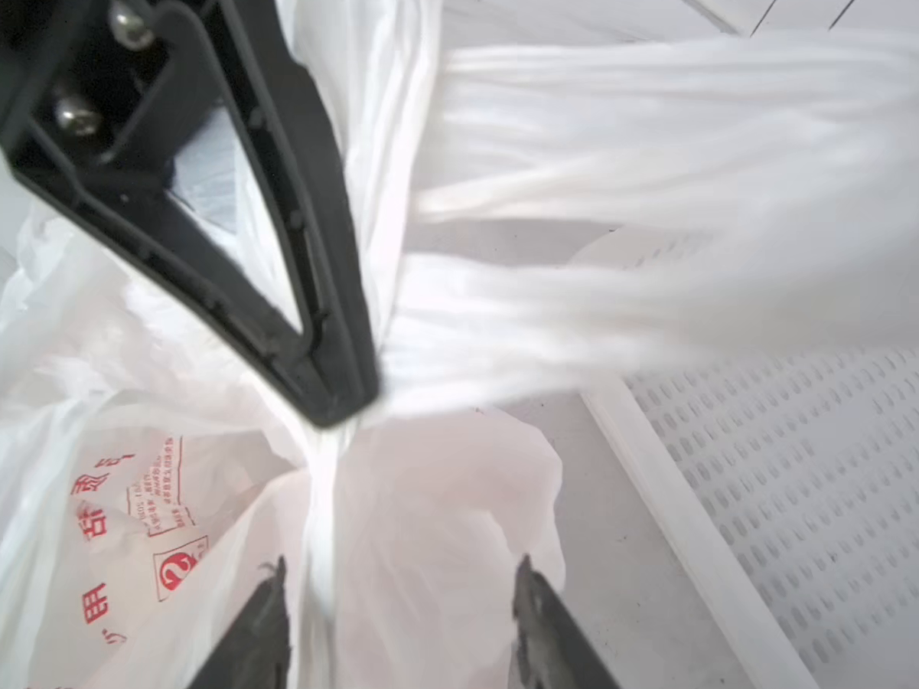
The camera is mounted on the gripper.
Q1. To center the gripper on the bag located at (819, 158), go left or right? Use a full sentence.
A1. In this image, the bag located at (819, 158) sits on the gripper's right.

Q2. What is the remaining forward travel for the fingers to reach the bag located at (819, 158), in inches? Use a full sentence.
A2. Looking down the gripper's axis, the fingertips are behind the bag located at (819, 158) by 0.6 inches.

